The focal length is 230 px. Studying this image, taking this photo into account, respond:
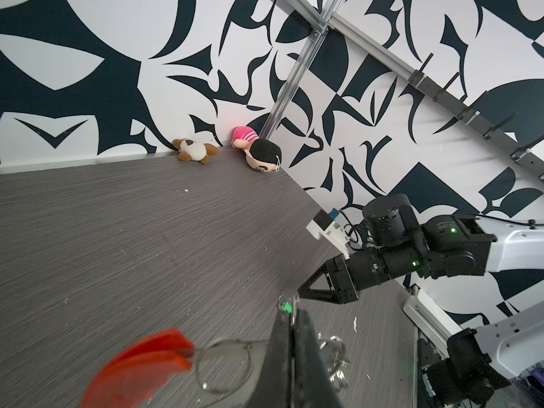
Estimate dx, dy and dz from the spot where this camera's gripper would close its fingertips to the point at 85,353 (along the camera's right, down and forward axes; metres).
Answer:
(-0.211, 0.106, 0.181)

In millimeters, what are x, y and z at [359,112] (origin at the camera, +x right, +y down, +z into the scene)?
(285, -275, 700)

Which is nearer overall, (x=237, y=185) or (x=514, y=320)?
(x=514, y=320)

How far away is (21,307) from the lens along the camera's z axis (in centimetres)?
27.9

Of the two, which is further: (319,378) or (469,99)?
(469,99)

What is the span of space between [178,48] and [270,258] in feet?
1.449

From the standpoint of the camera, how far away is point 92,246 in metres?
0.354

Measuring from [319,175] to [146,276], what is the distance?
2.061ft

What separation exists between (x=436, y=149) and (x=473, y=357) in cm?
47.7

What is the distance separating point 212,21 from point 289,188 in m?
0.458

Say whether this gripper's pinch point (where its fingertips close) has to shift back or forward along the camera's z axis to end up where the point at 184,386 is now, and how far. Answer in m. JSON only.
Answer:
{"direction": "forward", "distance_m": 0.199}

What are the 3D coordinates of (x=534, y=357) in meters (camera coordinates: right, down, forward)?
(0.426, 0.234, 0.341)

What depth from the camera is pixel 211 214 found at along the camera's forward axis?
508 mm

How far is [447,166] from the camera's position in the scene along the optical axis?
1.999 feet

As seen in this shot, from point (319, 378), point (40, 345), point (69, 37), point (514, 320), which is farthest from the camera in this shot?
point (514, 320)

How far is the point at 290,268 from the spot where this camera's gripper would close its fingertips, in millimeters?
429

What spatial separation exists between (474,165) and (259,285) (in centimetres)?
64.1

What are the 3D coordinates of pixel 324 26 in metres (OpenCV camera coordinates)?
(0.161, -0.507, 0.665)

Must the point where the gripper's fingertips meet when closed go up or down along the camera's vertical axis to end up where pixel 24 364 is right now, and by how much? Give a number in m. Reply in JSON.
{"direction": "down", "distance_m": 0.100}

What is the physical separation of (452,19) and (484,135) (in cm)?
28.9

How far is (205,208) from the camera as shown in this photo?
20.18 inches

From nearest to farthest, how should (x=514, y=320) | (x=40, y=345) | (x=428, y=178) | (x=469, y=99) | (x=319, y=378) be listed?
(x=319, y=378) < (x=40, y=345) < (x=514, y=320) < (x=469, y=99) < (x=428, y=178)

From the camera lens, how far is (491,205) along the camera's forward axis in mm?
577

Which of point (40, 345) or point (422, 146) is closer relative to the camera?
point (40, 345)

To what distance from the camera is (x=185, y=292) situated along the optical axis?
370 mm

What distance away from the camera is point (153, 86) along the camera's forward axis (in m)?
0.475

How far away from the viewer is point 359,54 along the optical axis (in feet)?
2.156
